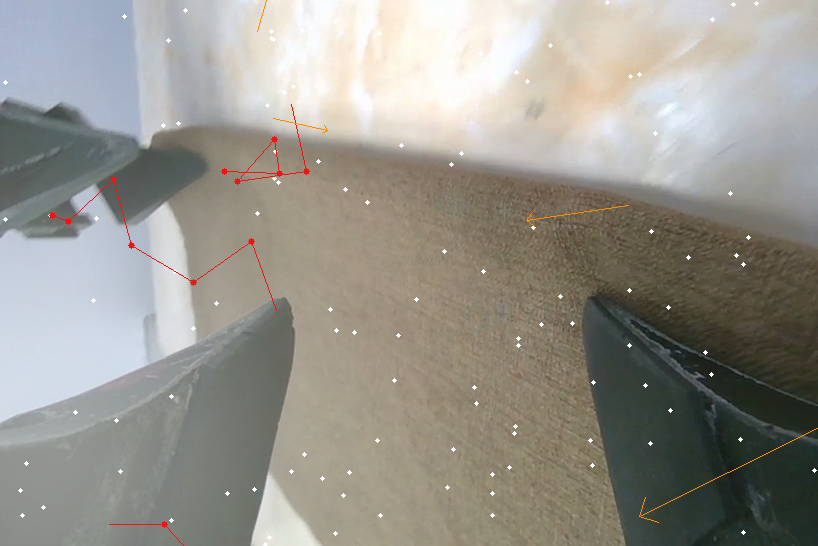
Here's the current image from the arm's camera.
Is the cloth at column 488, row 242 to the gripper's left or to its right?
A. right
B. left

A

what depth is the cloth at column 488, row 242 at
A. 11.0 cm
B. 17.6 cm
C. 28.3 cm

B

